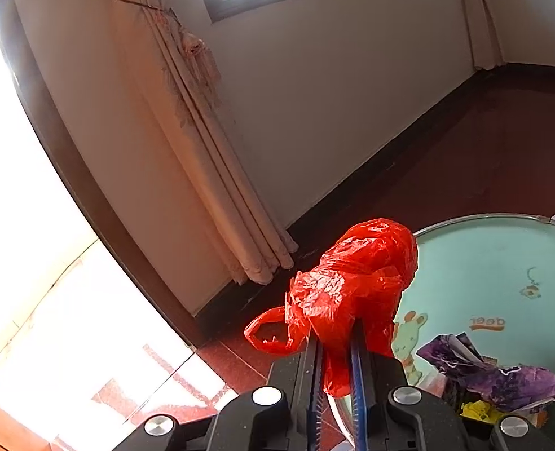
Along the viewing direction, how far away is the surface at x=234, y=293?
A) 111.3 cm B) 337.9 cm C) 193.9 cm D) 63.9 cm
A
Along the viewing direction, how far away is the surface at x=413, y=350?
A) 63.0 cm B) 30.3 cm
B
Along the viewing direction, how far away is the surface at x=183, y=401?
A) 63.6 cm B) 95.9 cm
B
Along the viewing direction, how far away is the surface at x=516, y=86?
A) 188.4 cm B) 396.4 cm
A
